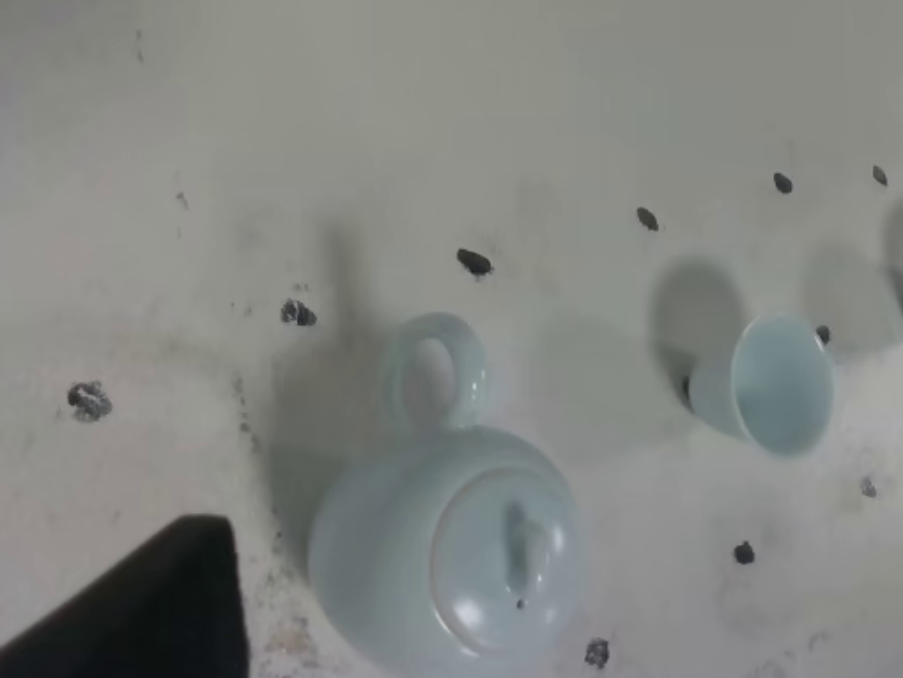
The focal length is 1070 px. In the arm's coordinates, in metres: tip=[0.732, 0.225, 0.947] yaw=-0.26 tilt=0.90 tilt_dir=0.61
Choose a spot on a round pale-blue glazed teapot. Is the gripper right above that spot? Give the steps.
Round pale-blue glazed teapot: pixel (443, 558)
Where the gripper would land: (55, 554)
Error right in the image ≈ 0.083 m
Error up in the image ≈ -0.003 m
Image right, in the arm's axes = (cos(yaw), sin(yaw)) = (cos(-0.26), sin(-0.26)) = (0.966, -0.257)
Image up, in the arm's axes = (-sin(yaw), cos(yaw)) = (0.257, 0.966)
Move = error right × image right + error up × image up = 0.083 × (0.966, -0.257) + (-0.003) × (0.257, 0.966) = (0.079, -0.024) m
Target = tip + move = (0.732, 0.225) + (0.079, -0.024) = (0.811, 0.201) m
Length of the move = √(0.079² + (-0.024)²) = 0.083 m
Lined up (within 0.02 m)? 0.083 ≥ 0.02, so no
